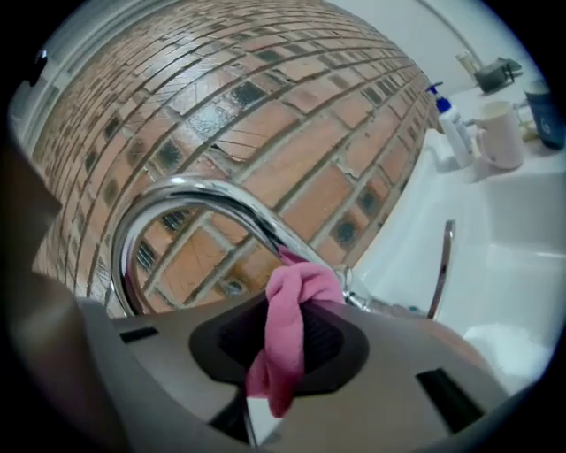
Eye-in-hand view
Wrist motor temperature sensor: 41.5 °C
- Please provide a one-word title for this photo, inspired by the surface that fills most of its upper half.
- Brickwork
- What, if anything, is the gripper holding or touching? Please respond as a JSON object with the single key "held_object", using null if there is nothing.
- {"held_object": "pink cloth"}
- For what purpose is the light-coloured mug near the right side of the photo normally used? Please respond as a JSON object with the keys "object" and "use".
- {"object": "mug", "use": "holding beverages for drinking"}
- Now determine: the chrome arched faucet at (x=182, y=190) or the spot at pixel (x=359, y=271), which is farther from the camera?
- The spot at pixel (x=359, y=271) is deeper.
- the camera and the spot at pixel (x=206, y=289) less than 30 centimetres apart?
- Yes
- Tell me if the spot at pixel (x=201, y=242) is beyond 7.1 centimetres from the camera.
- Yes
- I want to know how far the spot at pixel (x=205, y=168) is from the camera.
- Around 14.3 centimetres.
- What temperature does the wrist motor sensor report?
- The wrist motor sensor reports a temperature of 41.5 °C.
